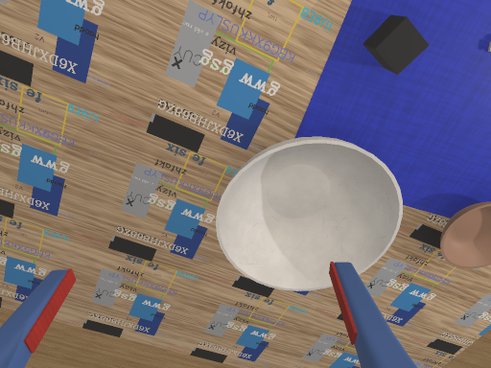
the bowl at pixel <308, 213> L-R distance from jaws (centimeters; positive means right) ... 8.5
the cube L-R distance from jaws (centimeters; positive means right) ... 13.0
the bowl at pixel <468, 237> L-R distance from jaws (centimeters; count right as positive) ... 27.4
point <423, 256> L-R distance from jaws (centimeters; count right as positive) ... 23.2
